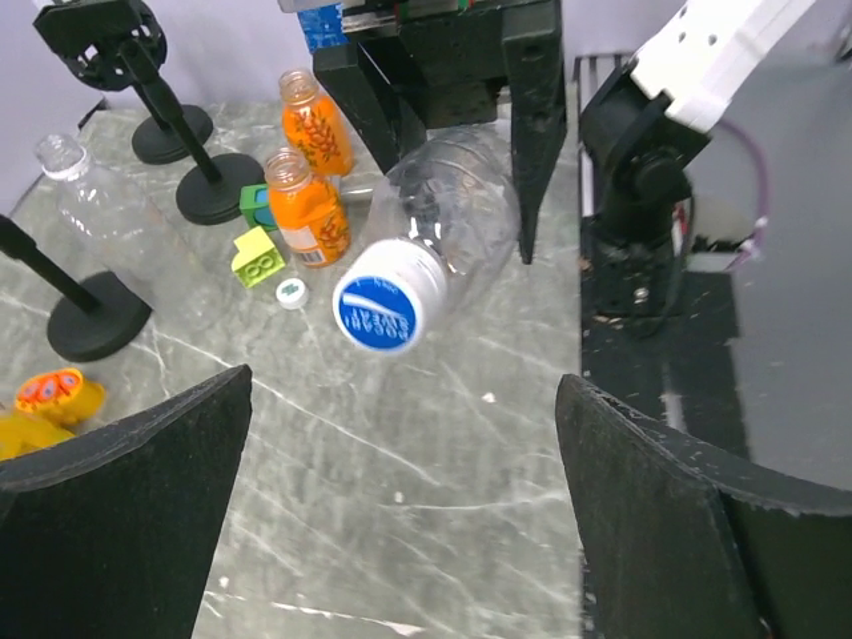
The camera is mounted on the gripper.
**To guide a person at the camera from the cap at pixel x=389, y=300 to the yellow-green block at pixel x=258, y=260, do I say go left or right?**
left

**Annotating this image, I draw a line starting at the yellow-green block at pixel x=258, y=260 and ending at the gripper. Does it head right or left?**
right

